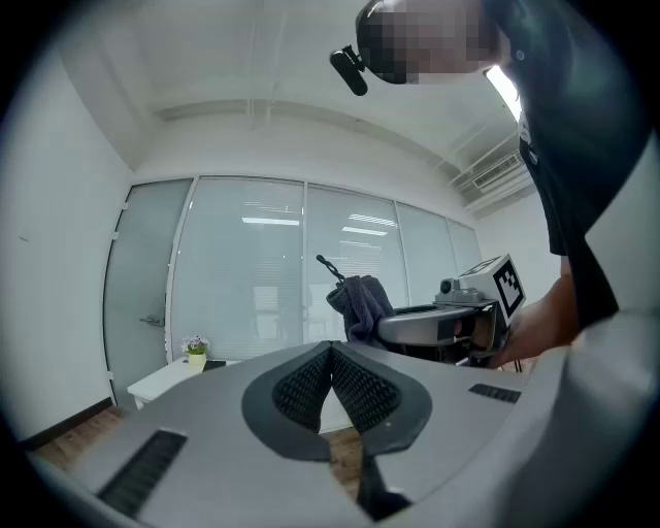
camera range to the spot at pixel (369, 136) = 195 cm.
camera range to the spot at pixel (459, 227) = 206 cm.
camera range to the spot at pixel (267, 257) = 118 cm.
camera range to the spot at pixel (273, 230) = 124 cm.
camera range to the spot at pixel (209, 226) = 109 cm.
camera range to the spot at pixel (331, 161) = 158 cm.
